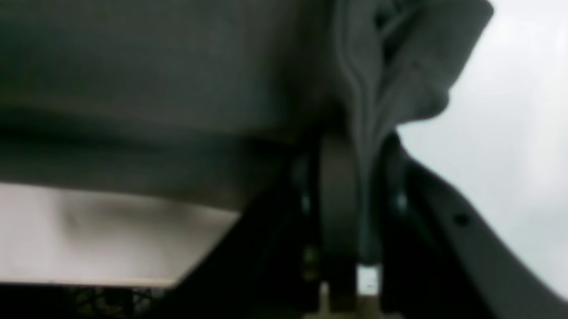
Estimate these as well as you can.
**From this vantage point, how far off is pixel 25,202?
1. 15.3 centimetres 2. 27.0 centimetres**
1. 15.3 centimetres

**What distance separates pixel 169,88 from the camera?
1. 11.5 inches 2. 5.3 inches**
2. 5.3 inches

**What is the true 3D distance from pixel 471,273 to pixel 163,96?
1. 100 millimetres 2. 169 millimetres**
1. 100 millimetres

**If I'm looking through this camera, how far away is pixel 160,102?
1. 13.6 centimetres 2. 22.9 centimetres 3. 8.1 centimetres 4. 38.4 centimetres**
1. 13.6 centimetres

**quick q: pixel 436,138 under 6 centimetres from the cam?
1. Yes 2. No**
2. No

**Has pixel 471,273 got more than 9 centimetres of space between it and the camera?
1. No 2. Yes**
1. No

